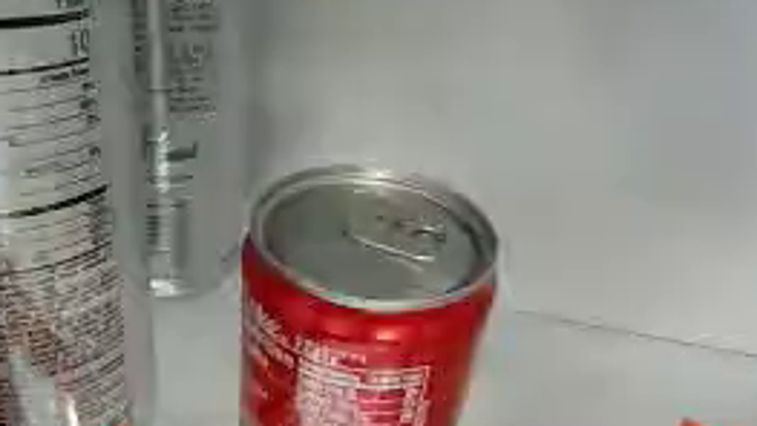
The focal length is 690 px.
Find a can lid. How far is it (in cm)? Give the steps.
Position in the image: (372, 240)
Endpoints: (254, 238), (496, 238)
Apparent size = 496 - 254 = 242 px
True size ≈ 5.3 cm
Depth = focal length · true size / apparent size = 690 · 5.3 / 242 = 15.1 cm
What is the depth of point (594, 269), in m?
0.308
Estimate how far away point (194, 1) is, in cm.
21.1
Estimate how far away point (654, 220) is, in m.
0.293
